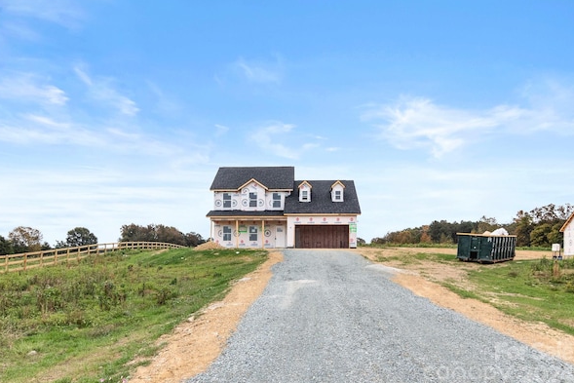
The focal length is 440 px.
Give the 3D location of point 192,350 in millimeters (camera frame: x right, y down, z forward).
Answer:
(-2022, 3399, 9405)

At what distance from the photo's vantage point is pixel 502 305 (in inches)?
573

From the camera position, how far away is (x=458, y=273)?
23.2m

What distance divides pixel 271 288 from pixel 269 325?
5.33 metres

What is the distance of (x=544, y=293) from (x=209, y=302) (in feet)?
43.8

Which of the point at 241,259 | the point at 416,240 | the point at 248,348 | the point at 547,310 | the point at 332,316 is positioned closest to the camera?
the point at 248,348

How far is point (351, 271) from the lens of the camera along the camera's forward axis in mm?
20930

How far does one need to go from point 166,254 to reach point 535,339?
30195 millimetres

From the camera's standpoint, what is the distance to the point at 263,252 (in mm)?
30596

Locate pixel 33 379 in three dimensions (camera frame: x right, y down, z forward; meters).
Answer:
(-5.20, 3.86, 9.01)

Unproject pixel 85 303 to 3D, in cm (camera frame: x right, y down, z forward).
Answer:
(-796, 443, 1733)

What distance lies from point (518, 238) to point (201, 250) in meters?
50.0

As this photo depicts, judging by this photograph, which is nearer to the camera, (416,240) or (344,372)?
(344,372)

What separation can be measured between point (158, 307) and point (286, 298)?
4993 mm

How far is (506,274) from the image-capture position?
23419 millimetres

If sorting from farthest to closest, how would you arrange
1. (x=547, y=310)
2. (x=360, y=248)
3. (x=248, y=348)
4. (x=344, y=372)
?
(x=360, y=248) > (x=547, y=310) > (x=248, y=348) > (x=344, y=372)

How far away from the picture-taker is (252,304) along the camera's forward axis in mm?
13499

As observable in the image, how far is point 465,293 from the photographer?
16.1 metres

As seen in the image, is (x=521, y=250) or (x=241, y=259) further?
(x=521, y=250)

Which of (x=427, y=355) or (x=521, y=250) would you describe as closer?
(x=427, y=355)

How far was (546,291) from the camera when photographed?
18.3m

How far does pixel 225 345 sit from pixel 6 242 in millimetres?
68488

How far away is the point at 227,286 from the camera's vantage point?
17.8 meters
